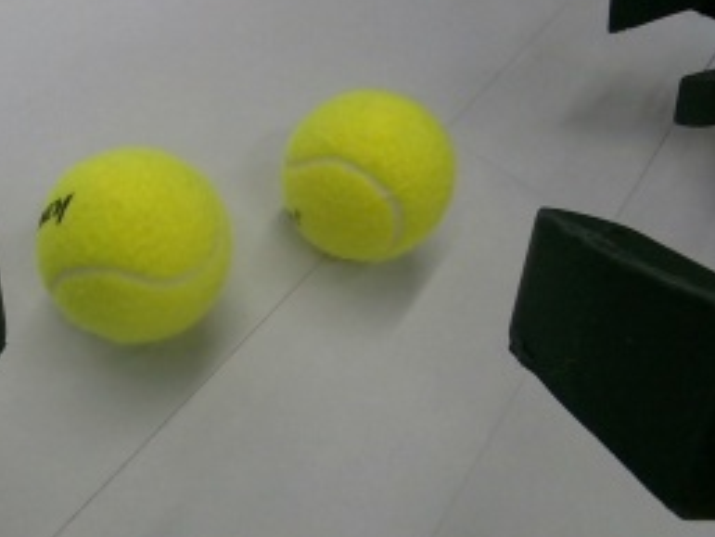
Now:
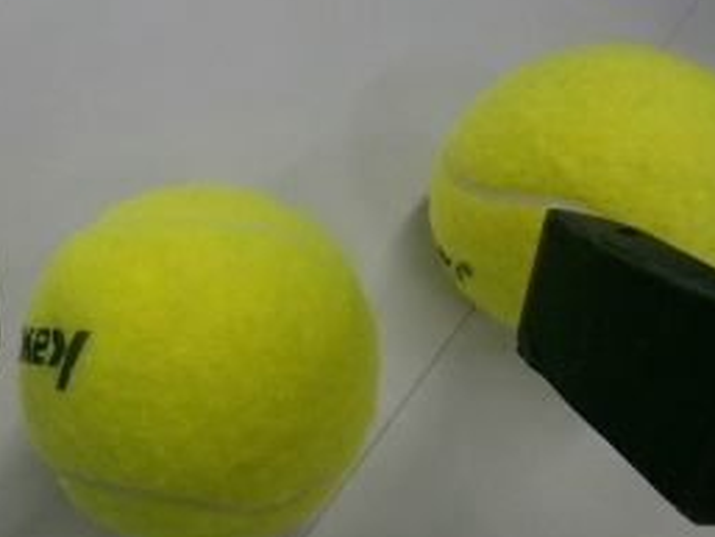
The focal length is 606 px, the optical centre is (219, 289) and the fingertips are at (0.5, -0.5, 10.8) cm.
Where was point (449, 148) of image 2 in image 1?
[291, 152]
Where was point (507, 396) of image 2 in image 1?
[345, 308]
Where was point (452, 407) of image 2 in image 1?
[306, 313]
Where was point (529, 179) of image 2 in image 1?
[330, 155]
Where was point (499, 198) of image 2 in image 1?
[308, 165]
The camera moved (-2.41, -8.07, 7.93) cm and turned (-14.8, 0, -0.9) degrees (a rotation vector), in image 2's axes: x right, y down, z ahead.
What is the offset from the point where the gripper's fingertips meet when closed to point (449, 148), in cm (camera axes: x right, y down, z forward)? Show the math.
Match in image 1: (291, 152)
Lens distortion: small
With the camera's turn undone = (291, 152) rotated by (14.8, 0, 0.9) degrees = (302, -26)
Disparity in y = -26 − 148 = -174 px
Pixels from centre = -26 − 289 = -315 px
Depth = (focal length × move down − pixels from centre × move ahead) / disparity = (606 × (-8.07) − (-315) × 7.93) / (-174) = (-4890.42 − (-2497.95)) / (-174) = -2392.47 / (-174) = 13.7 cm
Right of the camera = (x − centre x) × depth / focal length = (449 − 219) × 13.7 / 606 = 5.2 cm
Down from the camera = (y − centre y) × depth / focal length = (148 − 289) × 13.7 / 606 = -3.2 cm
From the fingertips = (right, down, depth) − fingertips = (5.2, -3.2, 13.7) − (0.5, -0.5, 10.8) = (4.7, -2.7, 2.9) cm
Between the fingers? no
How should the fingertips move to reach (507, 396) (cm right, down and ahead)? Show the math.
Match in image 1: (345, 308)
Lens distortion: small
With the camera's turn undone = (345, 308) rotated by (14.8, 0, 0.9) degrees = (349, 151)
Disparity in y = 151 − 396 = -245 px
Pixels from centre = 151 − 289 = -138 px
Depth = (focal length × move down − pixels from centre × move ahead) / disparity = (606 × (-8.07) − (-138) × 7.93) / (-245) = (-4890.42 − (-1094.34)) / (-245) = -3796.08 / (-245) = 15.5 cm
Right of the camera = (x − centre x) × depth / focal length = (507 − 219) × 15.5 / 606 = 7.4 cm
Down from the camera = (y − centre y) × depth / focal length = (396 − 289) × 15.5 / 606 = 2.7 cm
From the fingertips = (right, down, depth) − fingertips = (7.4, 2.7, 15.5) − (0.5, -0.5, 10.8) = (6.9, 3.2, 4.7) cm
Between the fingers? no
